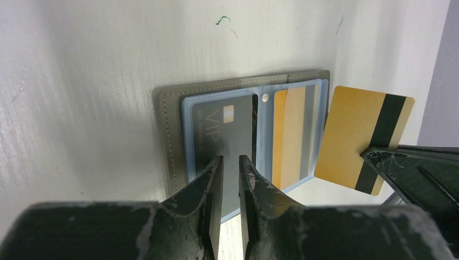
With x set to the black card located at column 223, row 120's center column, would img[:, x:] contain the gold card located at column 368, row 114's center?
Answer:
yes
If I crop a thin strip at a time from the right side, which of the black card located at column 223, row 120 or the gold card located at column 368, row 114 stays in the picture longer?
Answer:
the black card
